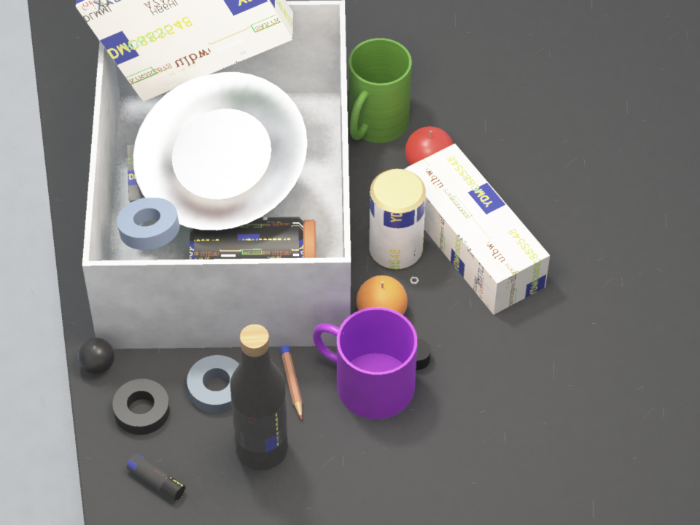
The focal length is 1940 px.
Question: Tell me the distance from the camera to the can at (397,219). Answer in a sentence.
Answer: The can at (397,219) appears at a camera distance of 2.29 metres.

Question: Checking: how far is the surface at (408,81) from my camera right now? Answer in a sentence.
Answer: The surface at (408,81) lies at roughly 2.43 metres from the camera.

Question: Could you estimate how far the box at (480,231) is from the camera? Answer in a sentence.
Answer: The box at (480,231) is at a depth of 2.33 metres.

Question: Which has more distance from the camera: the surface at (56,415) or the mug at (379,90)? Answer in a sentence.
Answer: Between the mug at (379,90) and the surface at (56,415), the greater distance from the camera belongs to the surface at (56,415).

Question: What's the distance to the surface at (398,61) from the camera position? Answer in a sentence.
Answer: The distance between the camera and the surface at (398,61) comes out to 2.47 metres.

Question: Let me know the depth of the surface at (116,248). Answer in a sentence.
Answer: In this image, the depth of the surface at (116,248) is roughly 2.39 metres.

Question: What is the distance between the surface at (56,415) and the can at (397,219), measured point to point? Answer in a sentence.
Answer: The surface at (56,415) and the can at (397,219) are 0.99 metres apart.

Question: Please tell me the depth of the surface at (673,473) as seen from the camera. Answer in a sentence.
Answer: The distance from the camera to the surface at (673,473) is 2.21 metres.

